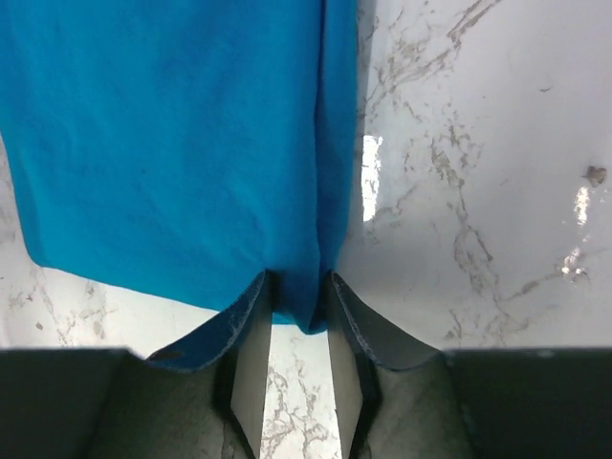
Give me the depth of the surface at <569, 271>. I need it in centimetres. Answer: It's roughly 11.0 centimetres from the lens.
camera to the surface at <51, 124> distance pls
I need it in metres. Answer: I'd estimate 0.198 metres.
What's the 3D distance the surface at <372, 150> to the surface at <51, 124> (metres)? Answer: 0.176 metres
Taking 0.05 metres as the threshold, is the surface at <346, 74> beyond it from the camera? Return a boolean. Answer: True
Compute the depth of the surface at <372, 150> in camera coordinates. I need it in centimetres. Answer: It's roughly 13.1 centimetres from the lens.
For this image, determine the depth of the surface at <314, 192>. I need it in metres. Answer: I'd say 0.137 metres.
